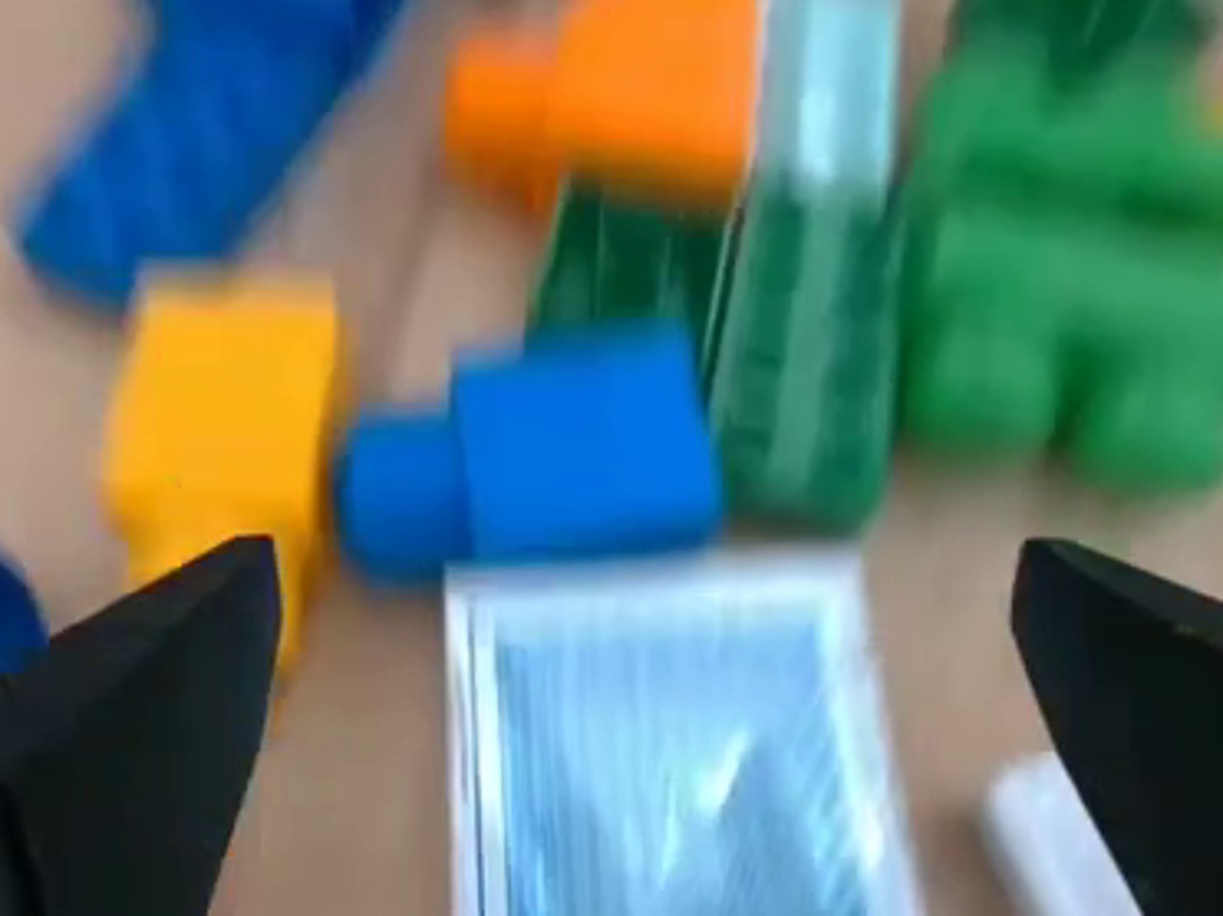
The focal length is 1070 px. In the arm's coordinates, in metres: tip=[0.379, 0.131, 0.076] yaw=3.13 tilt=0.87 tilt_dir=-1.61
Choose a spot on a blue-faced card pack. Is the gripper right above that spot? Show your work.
Blue-faced card pack: pixel (687, 759)
Spot straight below the gripper: (612, 714)
Offset right in the picture: about 0.011 m
Offset up in the picture: about -0.007 m
Picture right, in the arm's axes = (cos(yaw), sin(yaw)) = (cos(3.13), sin(3.13)) = (-1.000, 0.012)
Picture up, in the arm's axes = (-sin(yaw), cos(yaw)) = (-0.012, -1.000)
Move = offset right * picture right + offset up * picture up = 0.011 * (-1.000, 0.012) + (-0.007) * (-0.012, -1.000) = (-0.011, 0.007) m
Goal = tip + move = (0.379, 0.131) + (-0.011, 0.007) = (0.368, 0.138) m
Length of the move = sqrt((-0.011)^2 + 0.007^2) = 0.013 m
Lined up (within 0.02 m)? 0.013 < 0.02, so yes
